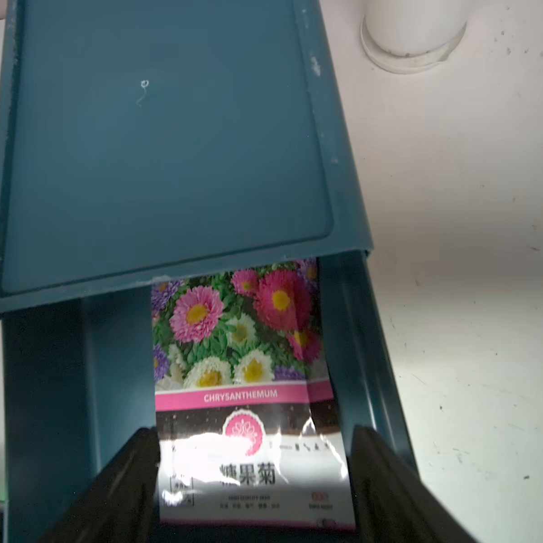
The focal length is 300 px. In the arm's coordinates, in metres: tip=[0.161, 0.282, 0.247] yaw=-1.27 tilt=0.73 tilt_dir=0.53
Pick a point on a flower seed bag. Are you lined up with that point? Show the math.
Flower seed bag: at (240, 376)
Going straight down, the gripper lands at: (279, 403)
Gap right in the picture ≈ -0.022 m
Gap up in the picture ≈ 0.012 m
Picture right, in the arm's axes = (cos(yaw), sin(yaw)) = (cos(-1.27), sin(-1.27)) = (0.296, -0.955)
Picture up, in the arm's axes = (-sin(yaw), cos(yaw)) = (0.955, 0.296)
Move = gap right × picture right + gap up × picture up = -0.022 × (0.296, -0.955) + 0.012 × (0.955, 0.296) = (0.005, 0.025) m
Target = tip + move = (0.161, 0.282) + (0.005, 0.025) = (0.166, 0.307) m
Length of the move = √(0.005² + 0.025²) = 0.025 m
Lined up (within 0.02 m)? 0.025 ≥ 0.02, so no
